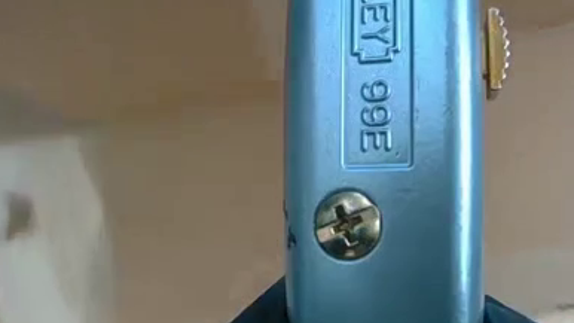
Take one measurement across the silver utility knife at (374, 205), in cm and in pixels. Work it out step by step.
True size ≈ 2.9 cm
Opposite edges: (286, 205), (482, 205)
Apparent size = 482 - 286 = 196 px
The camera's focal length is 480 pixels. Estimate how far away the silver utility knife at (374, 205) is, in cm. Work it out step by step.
Depth = focal length * true size / apparent size = 480 * 2.9 / 196 = 7.1 cm
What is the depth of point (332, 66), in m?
0.071
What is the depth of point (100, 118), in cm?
27.8
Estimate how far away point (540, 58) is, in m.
0.265
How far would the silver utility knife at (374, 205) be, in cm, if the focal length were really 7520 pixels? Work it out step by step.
Depth = focal length * true size / apparent size = 7520 * 2.9 / 196 = 111.3 cm
